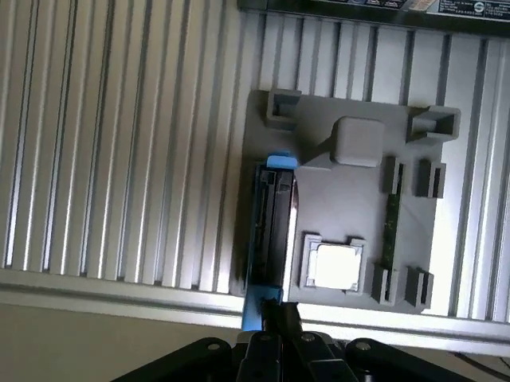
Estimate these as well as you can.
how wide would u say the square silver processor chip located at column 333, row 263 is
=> 5.1 cm
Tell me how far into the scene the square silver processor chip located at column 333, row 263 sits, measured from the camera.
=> 31.1 cm
